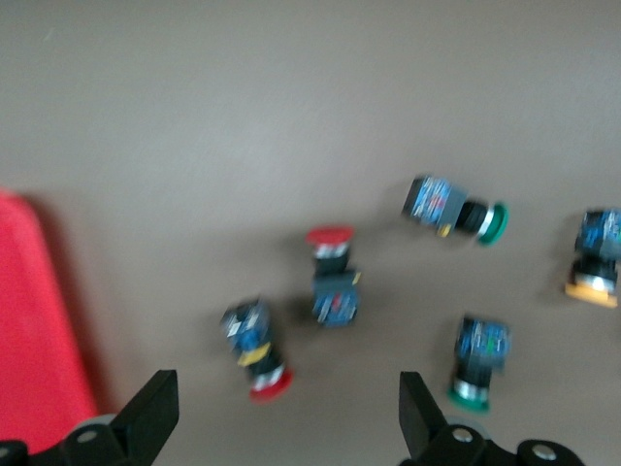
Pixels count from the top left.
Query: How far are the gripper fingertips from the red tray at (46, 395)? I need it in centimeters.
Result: 29.5 cm
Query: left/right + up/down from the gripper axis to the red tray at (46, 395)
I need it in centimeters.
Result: left by 22.9 cm, down by 9.4 cm
